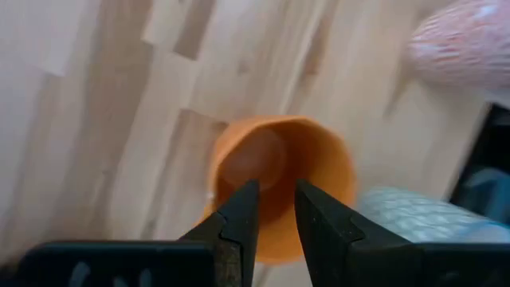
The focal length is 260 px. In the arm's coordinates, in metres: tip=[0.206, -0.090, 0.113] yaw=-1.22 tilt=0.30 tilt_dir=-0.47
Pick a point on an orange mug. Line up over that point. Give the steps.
Orange mug: at (275, 150)
Spot straight below the gripper: (238, 148)
Gap right in the picture ≈ 0.033 m
Gap up in the picture ≈ -0.003 m
Picture right, in the arm's axes = (cos(yaw), sin(yaw)) = (cos(-1.22), sin(-1.22)) = (0.344, -0.939)
Picture up, in the arm's axes = (-sin(yaw), cos(yaw)) = (0.939, 0.344)
Move = gap right * picture right + gap up * picture up = 0.033 * (0.344, -0.939) + (-0.003) * (0.939, 0.344) = (0.009, -0.032) m
New position = tip + move = (0.206, -0.090) + (0.009, -0.032) = (0.215, -0.122) m
Distance to move = sqrt(0.009^2 + (-0.032)^2) = 0.033 m
Lined up before the move (within 0.02 m)? 0.033 >= 0.02, so no
